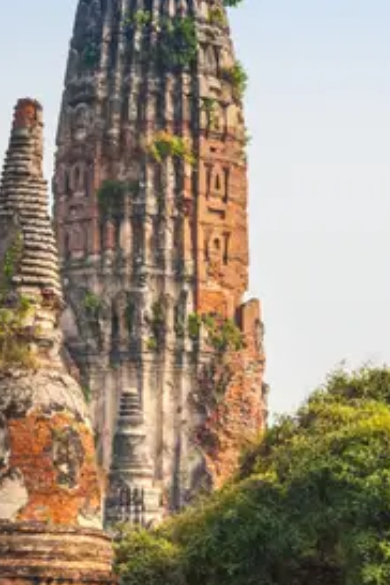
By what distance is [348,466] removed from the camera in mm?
50235

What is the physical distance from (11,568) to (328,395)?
1527 centimetres

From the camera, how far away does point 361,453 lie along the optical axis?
50.4 m

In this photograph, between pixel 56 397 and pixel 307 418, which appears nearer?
pixel 56 397

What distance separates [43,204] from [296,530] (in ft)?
27.8

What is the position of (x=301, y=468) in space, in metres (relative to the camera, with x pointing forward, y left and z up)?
(51.14, -2.03, -3.36)

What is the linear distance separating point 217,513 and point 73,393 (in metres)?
5.10

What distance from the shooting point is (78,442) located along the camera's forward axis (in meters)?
47.9

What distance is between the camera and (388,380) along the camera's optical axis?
60546mm

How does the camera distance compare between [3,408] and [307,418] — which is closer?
[3,408]

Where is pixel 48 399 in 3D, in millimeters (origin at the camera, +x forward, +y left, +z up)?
(47853, 2621, -1913)

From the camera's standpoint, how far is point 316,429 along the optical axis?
5597 cm

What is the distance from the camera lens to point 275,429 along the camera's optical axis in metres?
58.3

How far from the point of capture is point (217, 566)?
51.2 m

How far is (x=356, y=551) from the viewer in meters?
48.3

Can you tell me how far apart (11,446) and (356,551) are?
654 cm

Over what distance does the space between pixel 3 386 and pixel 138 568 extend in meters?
8.54

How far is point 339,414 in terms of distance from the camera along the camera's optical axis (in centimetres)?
5591

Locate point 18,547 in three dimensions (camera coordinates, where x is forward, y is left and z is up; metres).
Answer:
(46.76, 3.09, -4.45)

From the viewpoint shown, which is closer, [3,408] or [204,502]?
[3,408]

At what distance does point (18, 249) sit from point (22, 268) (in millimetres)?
484
